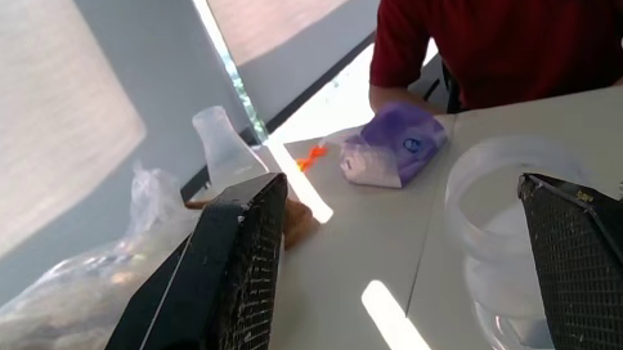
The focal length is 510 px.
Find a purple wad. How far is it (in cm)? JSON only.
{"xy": [403, 135], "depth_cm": 67.0}
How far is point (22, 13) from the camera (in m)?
0.78
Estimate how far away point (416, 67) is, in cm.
109.4
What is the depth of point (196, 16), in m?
1.08
